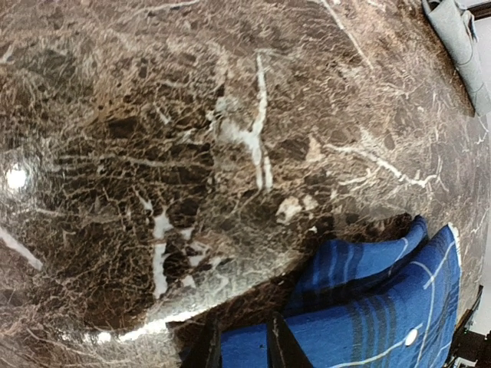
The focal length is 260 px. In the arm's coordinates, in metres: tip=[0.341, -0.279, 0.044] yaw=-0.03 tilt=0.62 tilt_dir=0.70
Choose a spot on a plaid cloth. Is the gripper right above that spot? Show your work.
Plaid cloth: at (408, 300)
Spot straight below the gripper: (214, 295)
Gap right in the image ≈ 0.111 m
Gap up in the image ≈ -0.022 m
Image right, in the arm's axes = (cos(yaw), sin(yaw)) = (cos(-0.03), sin(-0.03)) = (1.000, -0.030)
Image up, in the arm's axes = (-sin(yaw), cos(yaw)) = (0.030, 1.000)
Move = gap right * image right + gap up * image up = 0.111 * (1.000, -0.030) + (-0.022) * (0.030, 1.000) = (0.110, -0.025) m
New position = tip + move = (0.341, -0.279) + (0.110, -0.025) = (0.451, -0.304) m
Distance to move = sqrt(0.110^2 + (-0.025)^2) = 0.113 m
Lined up (within 0.02 m)? 0.113 >= 0.02, so no
